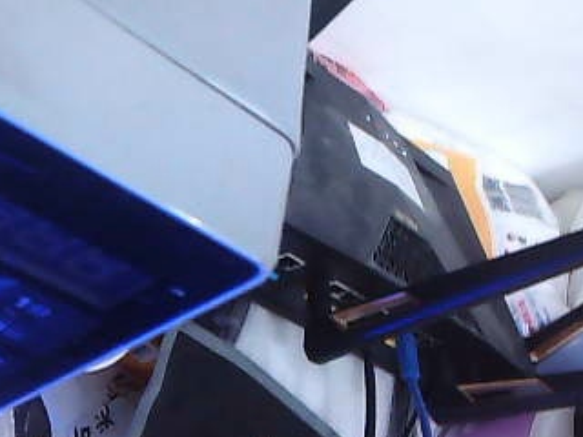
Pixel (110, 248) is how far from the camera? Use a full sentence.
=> Seen from the camera, pixel (110, 248) lies at a depth of 15.1 centimeters.
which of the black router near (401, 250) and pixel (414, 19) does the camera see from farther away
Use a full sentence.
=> Looking at the black router near (401, 250) and pixel (414, 19), the one further back is pixel (414, 19).
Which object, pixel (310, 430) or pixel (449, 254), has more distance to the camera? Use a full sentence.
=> Measured from the camera, the farther of pixel (310, 430) and pixel (449, 254) is pixel (449, 254).
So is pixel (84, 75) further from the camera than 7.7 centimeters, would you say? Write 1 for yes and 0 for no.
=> 1
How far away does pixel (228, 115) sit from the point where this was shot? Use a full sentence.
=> From the viewpoint of this photo, pixel (228, 115) is 15.6 centimeters away.
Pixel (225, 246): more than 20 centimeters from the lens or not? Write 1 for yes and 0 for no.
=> 0
